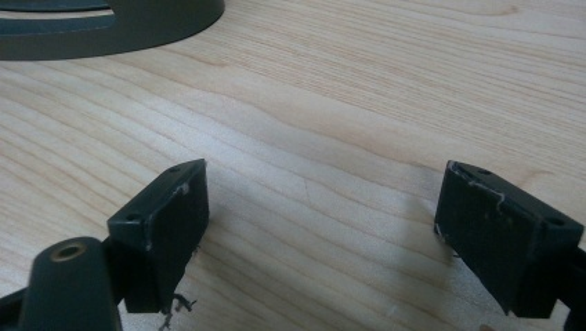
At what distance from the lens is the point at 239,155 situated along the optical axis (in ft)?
0.508

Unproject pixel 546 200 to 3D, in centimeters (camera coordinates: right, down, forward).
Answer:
(11.7, 1.6, 13.8)

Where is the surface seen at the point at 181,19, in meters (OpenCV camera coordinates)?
(-0.071, -0.094, 0.192)

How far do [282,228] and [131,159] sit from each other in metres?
0.088

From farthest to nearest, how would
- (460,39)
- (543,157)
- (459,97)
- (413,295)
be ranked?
(460,39) > (459,97) > (543,157) > (413,295)

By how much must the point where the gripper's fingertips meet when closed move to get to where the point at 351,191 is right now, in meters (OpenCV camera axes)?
(0.019, 0.006, 0.031)

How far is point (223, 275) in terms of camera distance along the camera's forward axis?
0.414ft

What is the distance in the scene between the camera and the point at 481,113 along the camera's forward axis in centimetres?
16.4

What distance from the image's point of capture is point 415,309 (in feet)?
0.388

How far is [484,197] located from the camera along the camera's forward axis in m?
0.079

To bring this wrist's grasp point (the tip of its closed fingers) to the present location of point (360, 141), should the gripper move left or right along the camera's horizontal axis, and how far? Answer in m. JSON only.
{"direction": "right", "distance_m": 0.026}

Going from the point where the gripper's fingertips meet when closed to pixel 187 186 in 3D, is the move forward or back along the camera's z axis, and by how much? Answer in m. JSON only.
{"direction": "back", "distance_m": 0.028}

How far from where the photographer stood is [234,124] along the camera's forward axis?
165 mm

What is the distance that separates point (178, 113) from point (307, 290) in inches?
4.61

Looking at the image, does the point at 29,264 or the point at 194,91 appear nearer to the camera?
the point at 29,264

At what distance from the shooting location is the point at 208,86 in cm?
18.0

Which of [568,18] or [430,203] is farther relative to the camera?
[568,18]

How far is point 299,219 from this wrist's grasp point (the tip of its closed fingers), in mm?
31

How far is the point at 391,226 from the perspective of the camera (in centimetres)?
13.4

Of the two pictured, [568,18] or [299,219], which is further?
[568,18]

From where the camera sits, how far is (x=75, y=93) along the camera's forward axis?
0.593 ft

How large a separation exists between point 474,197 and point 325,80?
118 millimetres

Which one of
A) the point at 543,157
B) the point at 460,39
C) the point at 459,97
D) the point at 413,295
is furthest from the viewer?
the point at 460,39

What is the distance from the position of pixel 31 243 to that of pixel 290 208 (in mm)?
120

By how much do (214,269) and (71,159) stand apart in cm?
10.1

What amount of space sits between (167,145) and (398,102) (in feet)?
0.423

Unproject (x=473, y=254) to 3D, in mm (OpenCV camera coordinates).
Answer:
(51, 25, 84)
